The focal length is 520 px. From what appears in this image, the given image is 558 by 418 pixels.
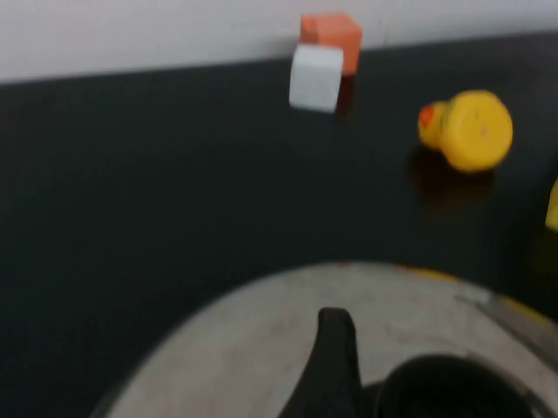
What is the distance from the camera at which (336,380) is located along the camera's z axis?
8.0 centimetres

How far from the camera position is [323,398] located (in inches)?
2.99

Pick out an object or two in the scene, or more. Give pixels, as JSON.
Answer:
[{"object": "knob", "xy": [452, 393]}]

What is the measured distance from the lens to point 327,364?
8.6 cm
